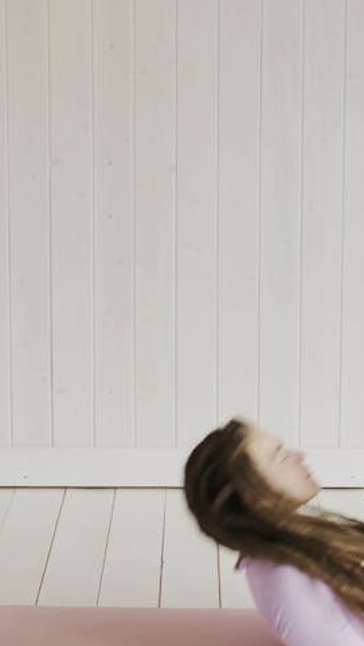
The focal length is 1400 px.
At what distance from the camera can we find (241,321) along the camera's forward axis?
413 centimetres

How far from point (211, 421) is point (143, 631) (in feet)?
4.01

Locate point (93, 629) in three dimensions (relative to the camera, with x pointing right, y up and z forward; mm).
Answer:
(-191, -660, 3048)

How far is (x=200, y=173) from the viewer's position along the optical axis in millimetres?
4058

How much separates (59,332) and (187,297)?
0.39m

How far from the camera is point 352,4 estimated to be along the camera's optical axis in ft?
13.1

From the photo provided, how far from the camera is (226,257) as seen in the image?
410 centimetres

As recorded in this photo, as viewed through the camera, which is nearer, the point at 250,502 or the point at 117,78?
the point at 250,502

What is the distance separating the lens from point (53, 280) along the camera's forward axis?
4.12m

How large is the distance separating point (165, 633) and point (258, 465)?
2.16 feet

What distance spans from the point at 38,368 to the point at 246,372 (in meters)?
0.62

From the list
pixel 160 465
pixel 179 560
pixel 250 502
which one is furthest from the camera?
pixel 160 465

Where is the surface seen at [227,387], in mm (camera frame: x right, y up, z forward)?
(136, -191, 4167)

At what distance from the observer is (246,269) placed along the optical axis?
411 cm

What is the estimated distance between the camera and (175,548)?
3643mm

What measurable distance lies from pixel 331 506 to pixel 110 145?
1218 millimetres

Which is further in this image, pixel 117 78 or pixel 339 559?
pixel 117 78

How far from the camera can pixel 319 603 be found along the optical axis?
256 cm

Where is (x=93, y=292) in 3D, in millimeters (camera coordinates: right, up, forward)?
(-260, 91, 4126)

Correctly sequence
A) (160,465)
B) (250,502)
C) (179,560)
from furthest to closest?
(160,465) > (179,560) > (250,502)

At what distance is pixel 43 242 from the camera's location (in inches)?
161

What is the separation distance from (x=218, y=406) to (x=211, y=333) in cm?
22
